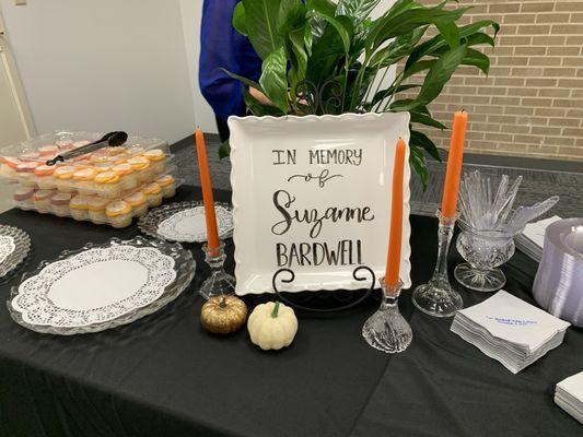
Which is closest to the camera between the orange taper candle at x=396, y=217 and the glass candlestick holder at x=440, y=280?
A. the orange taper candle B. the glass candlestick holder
A. the orange taper candle
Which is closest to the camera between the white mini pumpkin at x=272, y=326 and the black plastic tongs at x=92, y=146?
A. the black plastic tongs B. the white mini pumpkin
B. the white mini pumpkin
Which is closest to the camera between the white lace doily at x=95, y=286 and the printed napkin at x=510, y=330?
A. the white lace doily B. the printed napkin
B. the printed napkin
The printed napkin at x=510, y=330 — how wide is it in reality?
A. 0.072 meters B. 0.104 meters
B. 0.104 meters
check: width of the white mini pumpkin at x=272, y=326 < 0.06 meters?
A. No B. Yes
A. No
